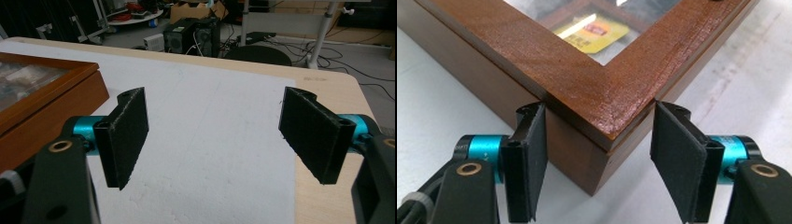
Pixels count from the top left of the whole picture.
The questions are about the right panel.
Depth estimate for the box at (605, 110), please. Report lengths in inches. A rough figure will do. roughly 3 in
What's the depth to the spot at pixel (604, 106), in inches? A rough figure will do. roughly 3 in
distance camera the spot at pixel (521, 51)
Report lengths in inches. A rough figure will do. roughly 4 in
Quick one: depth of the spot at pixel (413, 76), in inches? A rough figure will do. roughly 6 in
